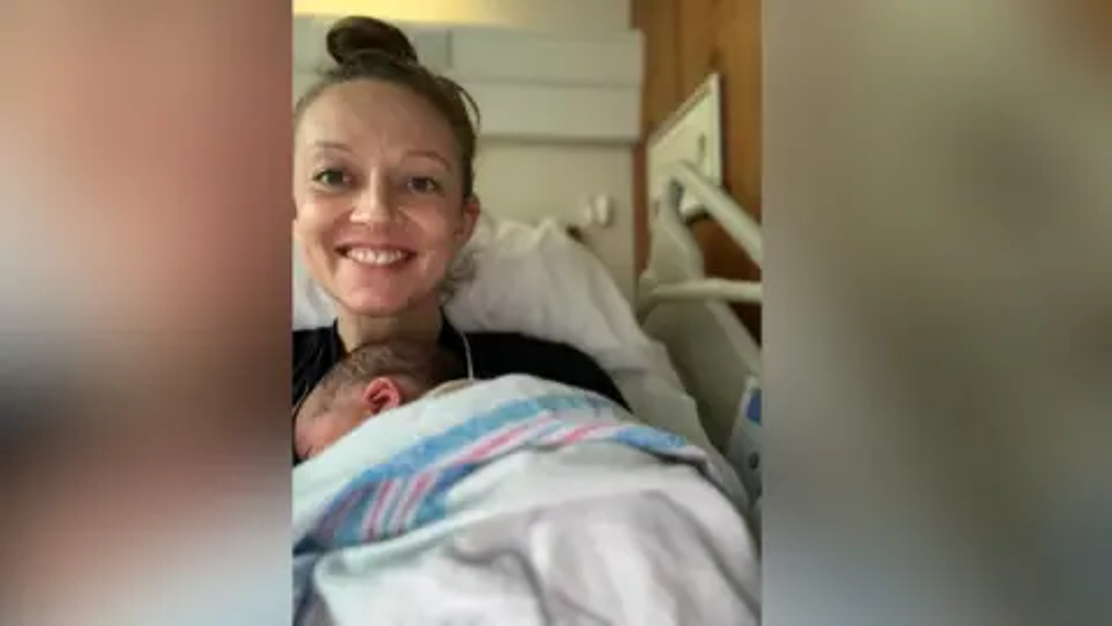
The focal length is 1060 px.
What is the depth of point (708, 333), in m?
1.007
